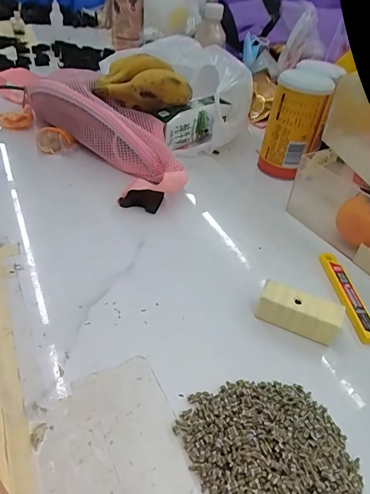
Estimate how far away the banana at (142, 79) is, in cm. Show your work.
Edge pixels: (108, 68), (191, 99)
Real size: about 11.5 cm
Size in pixels = sqrt((191 - 108)^2 + (99 - 68)^2) = 89 px
Focal length: about 370 px
Distance = focal length * real size / size in pixels = 370 * 11.5 / 89 = 47.8 cm
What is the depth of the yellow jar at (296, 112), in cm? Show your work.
Edge pixels: (317, 60), (275, 178)
Real size: about 16.1 cm
Size in pixels = sqrt((317 - 275)^2 + (178 - 60)^2) = 125 px
Distance = focal length * real size / size in pixels = 370 * 16.1 / 125 = 47.7 cm
